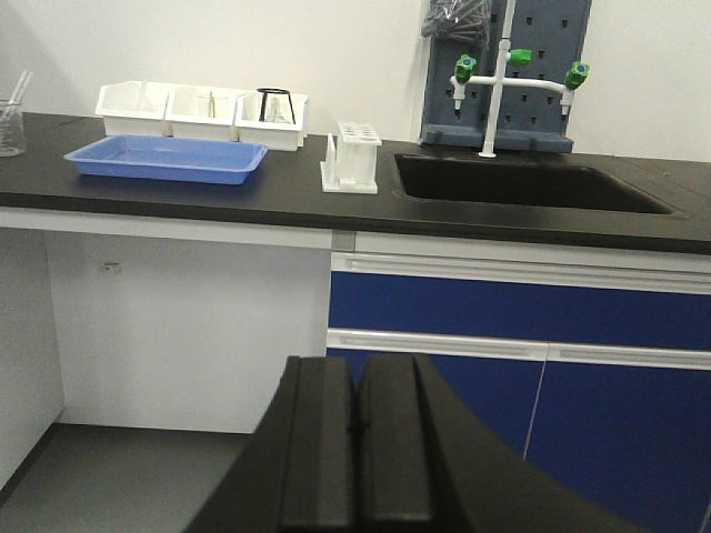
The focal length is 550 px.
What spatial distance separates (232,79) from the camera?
1.509 meters

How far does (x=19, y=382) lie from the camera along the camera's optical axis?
1.227 m

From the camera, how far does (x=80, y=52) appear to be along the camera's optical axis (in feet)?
4.893

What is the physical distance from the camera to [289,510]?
7.1 cm

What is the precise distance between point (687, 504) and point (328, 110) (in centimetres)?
123.4

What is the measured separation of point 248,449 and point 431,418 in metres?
0.030

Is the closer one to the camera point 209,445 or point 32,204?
point 32,204

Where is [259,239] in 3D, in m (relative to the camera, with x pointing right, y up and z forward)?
(-0.154, 0.019, 0.894)

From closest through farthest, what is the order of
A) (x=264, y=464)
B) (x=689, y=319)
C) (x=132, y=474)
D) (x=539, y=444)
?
(x=264, y=464)
(x=689, y=319)
(x=539, y=444)
(x=132, y=474)

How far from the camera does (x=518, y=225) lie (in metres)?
0.882

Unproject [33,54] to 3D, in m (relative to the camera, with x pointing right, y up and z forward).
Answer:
(-0.863, 0.531, 1.494)

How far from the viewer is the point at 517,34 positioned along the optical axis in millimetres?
1430

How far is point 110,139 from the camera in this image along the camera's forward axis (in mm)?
1130

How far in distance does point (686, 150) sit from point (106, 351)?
1.665 m

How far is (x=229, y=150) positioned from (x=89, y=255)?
17.13 inches

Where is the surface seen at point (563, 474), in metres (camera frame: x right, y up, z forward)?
(0.401, -0.428, 1.061)

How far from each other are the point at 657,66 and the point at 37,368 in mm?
1750

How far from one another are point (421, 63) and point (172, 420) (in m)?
1.158

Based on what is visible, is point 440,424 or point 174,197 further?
point 174,197

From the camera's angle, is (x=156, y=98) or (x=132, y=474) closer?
(x=132, y=474)

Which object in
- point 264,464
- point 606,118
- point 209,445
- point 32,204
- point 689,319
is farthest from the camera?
point 606,118

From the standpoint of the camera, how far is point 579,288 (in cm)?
93.3

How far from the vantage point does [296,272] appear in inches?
51.65
